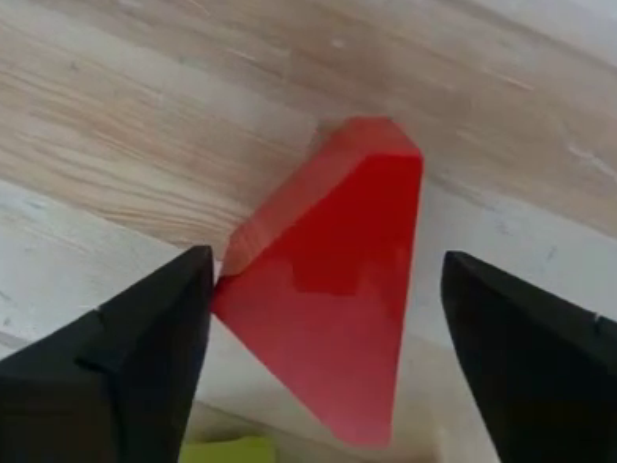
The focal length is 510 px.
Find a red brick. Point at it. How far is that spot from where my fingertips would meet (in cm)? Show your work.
Where the fingertips would meet: pixel (329, 268), depth ≈ 10.9 cm
Red brick: pixel (331, 274), depth ≈ 9.9 cm
Forward = object depth - fingertip depth = 9.9 - 10.9 = -1.0 cm
Right of the fingertips ≈ -0.1 cm
Down from the fingertips ≈ 0.0 cm
Distance = √(forward² + right² + down²) = √((-1.0)² + (-0.1)² + 0.0²) = 1.0 cm
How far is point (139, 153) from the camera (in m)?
0.12
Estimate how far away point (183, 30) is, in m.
0.11
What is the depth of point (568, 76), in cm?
11.3
